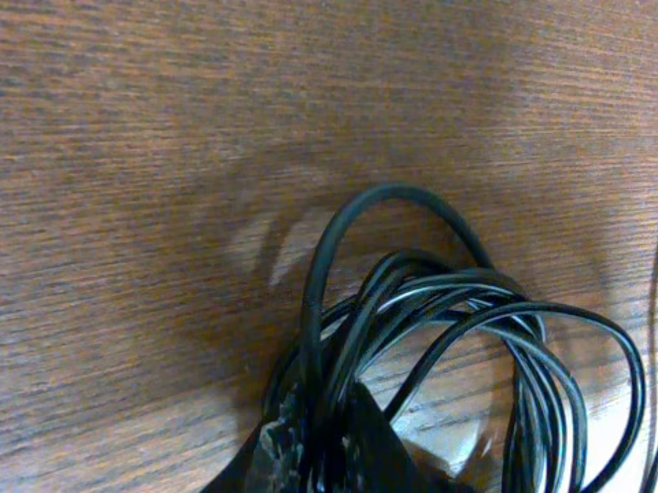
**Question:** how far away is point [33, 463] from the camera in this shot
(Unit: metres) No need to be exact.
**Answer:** 0.09

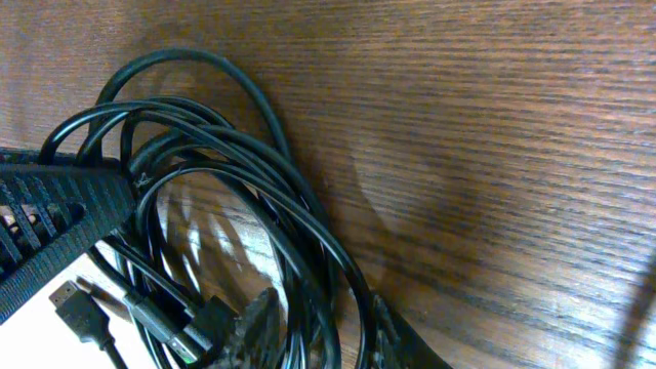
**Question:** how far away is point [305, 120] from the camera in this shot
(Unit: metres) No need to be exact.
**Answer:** 0.10

